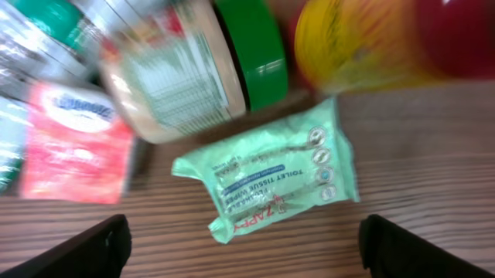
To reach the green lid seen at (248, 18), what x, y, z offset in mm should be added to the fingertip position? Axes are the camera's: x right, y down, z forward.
[1, -93, 27]
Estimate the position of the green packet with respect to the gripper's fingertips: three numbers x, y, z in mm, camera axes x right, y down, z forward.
[20, -12, 81]
